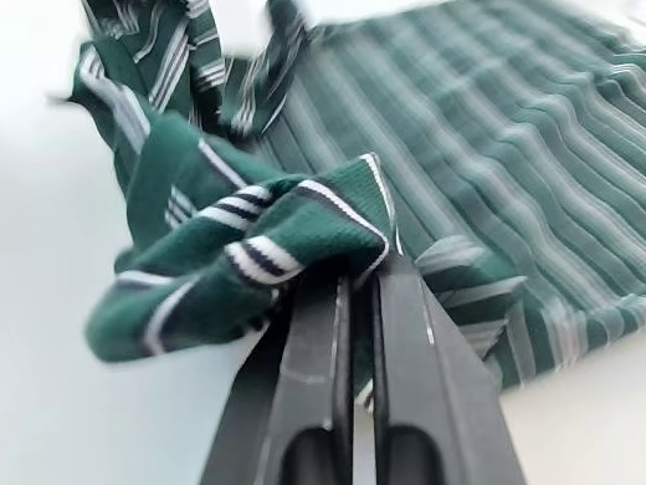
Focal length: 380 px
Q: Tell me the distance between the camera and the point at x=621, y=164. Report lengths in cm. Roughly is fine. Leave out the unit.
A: 22
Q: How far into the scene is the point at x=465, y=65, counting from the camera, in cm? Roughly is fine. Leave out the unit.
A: 29
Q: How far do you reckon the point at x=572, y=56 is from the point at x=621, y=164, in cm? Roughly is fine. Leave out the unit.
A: 12
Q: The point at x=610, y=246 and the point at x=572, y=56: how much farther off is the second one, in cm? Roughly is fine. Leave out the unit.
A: 10
